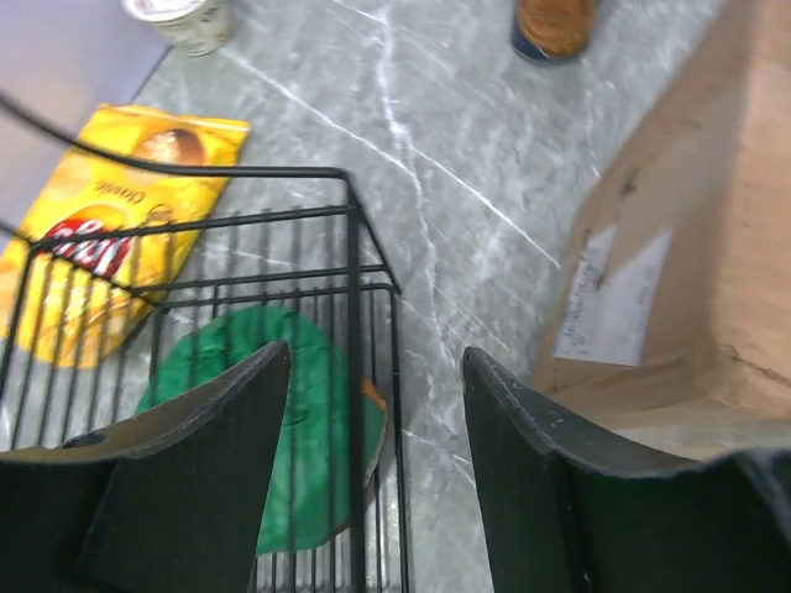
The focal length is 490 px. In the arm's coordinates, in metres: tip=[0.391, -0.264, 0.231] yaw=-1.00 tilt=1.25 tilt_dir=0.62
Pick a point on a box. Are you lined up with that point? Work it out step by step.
Box: at (665, 345)
Going straight down, the gripper lands at: (431, 431)
Offset right in the image ≈ 0.090 m
Offset up in the image ≈ 0.004 m
Image right, in the arm's axes = (cos(yaw), sin(yaw)) = (cos(-1.00), sin(-1.00)) = (0.540, -0.841)
Image up, in the arm's axes = (-sin(yaw), cos(yaw)) = (0.841, 0.540)
Move = offset right × image right + offset up × image up = 0.090 × (0.540, -0.841) + 0.004 × (0.841, 0.540) = (0.052, -0.074) m
Goal = tip + move = (0.391, -0.264) + (0.052, -0.074) = (0.443, -0.338) m
Distance to move = √(0.052² + (-0.074)²) = 0.090 m
Lined up (within 0.02 m)? 0.090 ≥ 0.02, so no
